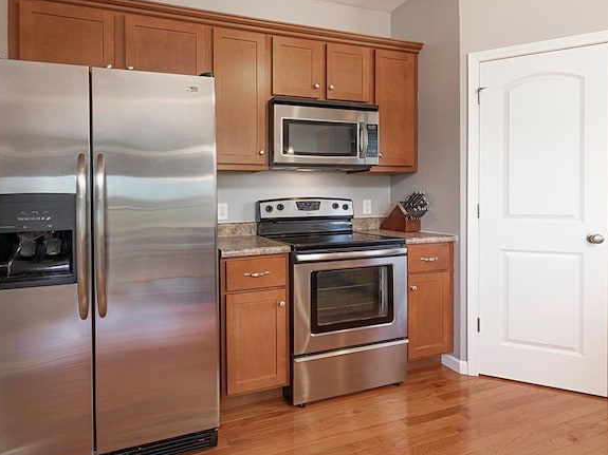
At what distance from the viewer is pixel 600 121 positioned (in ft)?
8.09

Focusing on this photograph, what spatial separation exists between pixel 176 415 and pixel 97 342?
508 mm

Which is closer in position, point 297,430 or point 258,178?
point 297,430

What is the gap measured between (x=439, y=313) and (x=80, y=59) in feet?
8.86

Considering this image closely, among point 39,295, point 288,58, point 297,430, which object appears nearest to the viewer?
point 39,295

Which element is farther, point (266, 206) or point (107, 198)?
point (266, 206)

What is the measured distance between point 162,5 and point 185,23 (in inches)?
6.1

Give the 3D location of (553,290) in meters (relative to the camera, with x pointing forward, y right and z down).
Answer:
(2.66, 1.55, 0.39)

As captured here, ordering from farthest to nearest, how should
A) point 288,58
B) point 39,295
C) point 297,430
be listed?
point 288,58, point 297,430, point 39,295

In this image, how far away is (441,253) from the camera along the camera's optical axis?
2892 mm

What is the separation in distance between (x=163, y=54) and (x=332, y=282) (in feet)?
5.50

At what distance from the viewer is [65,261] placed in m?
1.76

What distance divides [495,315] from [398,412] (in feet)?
3.18

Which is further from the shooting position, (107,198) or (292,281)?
(292,281)

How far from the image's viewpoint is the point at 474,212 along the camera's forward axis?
9.35 ft

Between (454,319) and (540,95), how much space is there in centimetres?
155

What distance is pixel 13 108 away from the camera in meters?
1.64

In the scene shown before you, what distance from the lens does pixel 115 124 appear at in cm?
180

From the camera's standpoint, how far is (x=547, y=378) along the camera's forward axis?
106 inches

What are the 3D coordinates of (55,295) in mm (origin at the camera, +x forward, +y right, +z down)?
(1732, -1034, 281)

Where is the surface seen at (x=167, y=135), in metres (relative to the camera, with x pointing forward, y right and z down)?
(1.89, -0.62, -0.42)

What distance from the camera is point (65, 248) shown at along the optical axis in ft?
5.76

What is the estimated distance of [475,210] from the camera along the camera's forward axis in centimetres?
285
